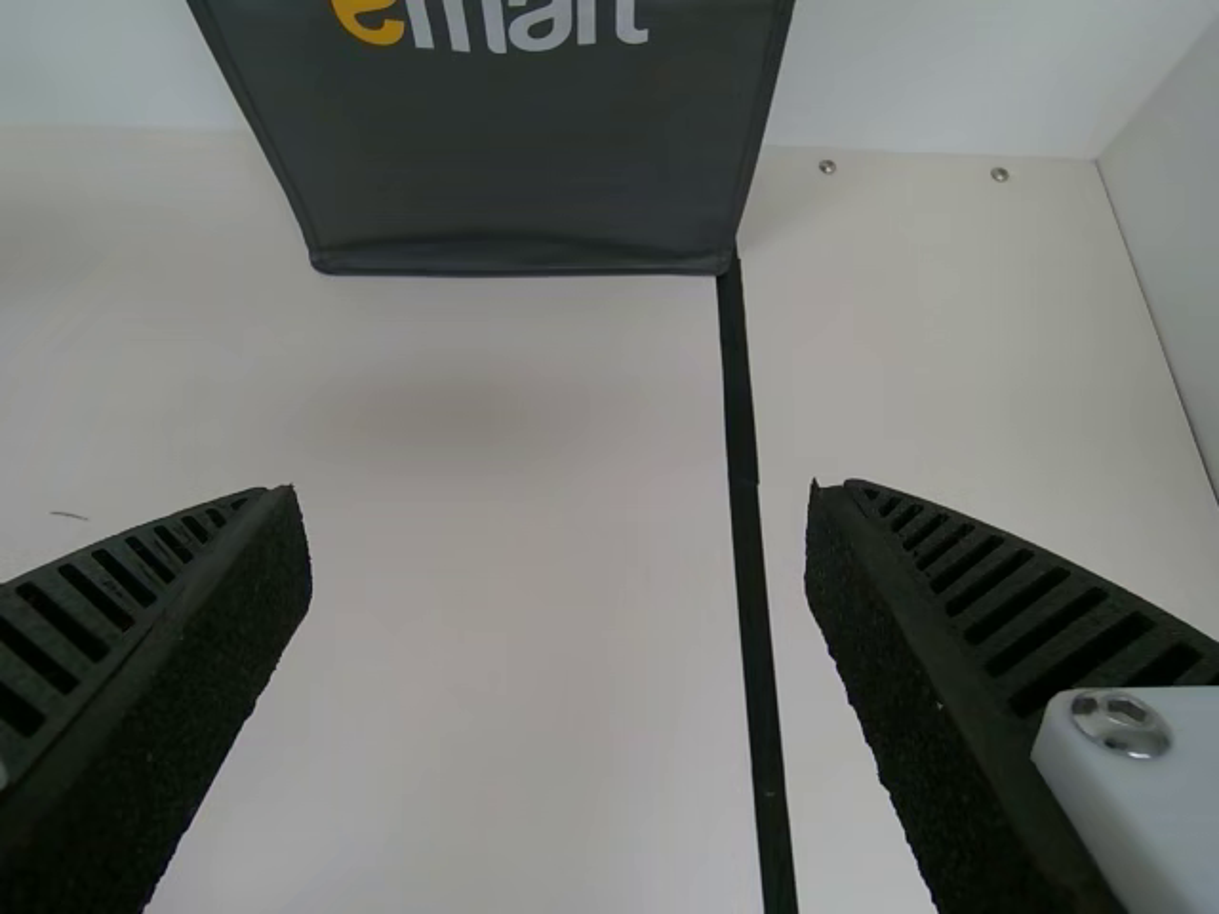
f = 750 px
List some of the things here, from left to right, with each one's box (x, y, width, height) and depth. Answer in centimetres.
dark gray emart bag: [189, 0, 601, 274]; 41.5 cm
black tape strip: [716, 251, 82, 663]; 42.4 cm

